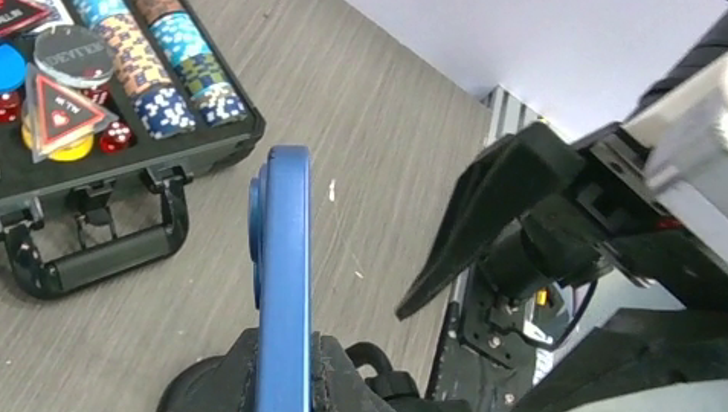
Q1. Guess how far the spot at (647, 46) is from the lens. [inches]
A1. It's roughly 32.5 in from the lens.

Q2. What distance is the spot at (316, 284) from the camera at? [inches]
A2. Around 22.6 in.

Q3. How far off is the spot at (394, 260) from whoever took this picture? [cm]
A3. Maybe 64.4 cm.

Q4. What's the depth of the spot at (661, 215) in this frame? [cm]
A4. The camera is 24.6 cm from the spot at (661, 215).

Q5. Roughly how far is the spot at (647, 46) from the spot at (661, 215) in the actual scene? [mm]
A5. Roughly 651 mm in a straight line.

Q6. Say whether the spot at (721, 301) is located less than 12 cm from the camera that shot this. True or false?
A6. false

